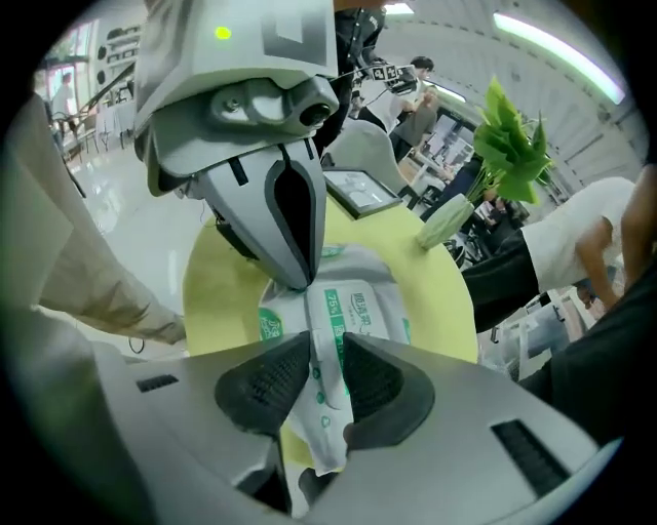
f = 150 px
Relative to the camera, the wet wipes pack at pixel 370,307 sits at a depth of 13.1 centimeters.
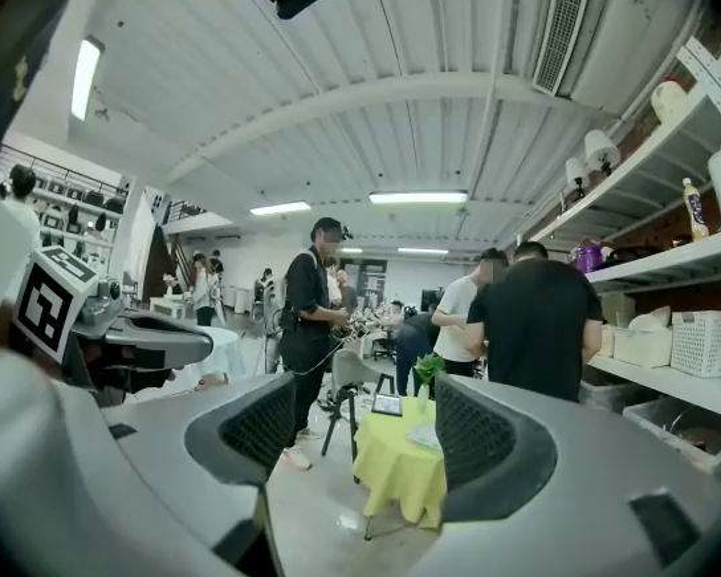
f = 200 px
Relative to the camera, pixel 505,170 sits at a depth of 190.4 centimeters.
